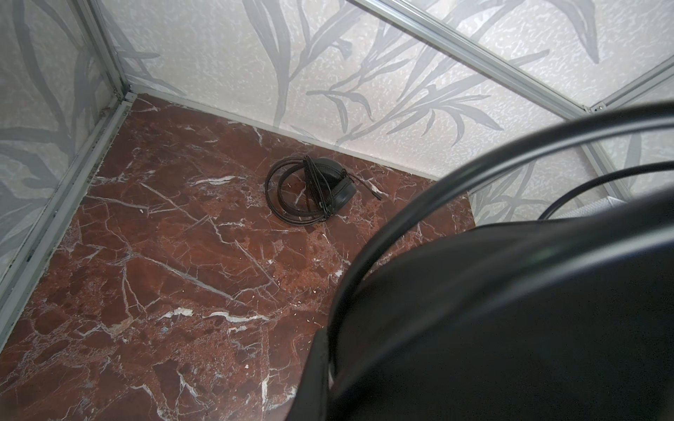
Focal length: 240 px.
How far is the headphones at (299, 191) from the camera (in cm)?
62.4
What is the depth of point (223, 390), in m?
0.431
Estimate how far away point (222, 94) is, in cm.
64.1
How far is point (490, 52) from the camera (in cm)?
54.4
